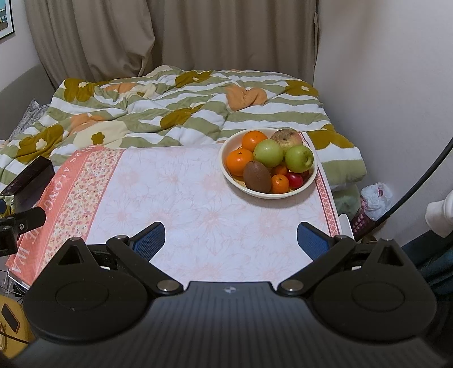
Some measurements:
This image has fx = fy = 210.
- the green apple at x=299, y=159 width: 0.053 metres
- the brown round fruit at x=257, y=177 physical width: 0.047 metres
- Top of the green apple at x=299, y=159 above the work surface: 0.080 metres
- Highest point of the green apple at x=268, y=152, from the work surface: 0.076 metres
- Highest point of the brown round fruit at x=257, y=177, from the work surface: 0.065 metres
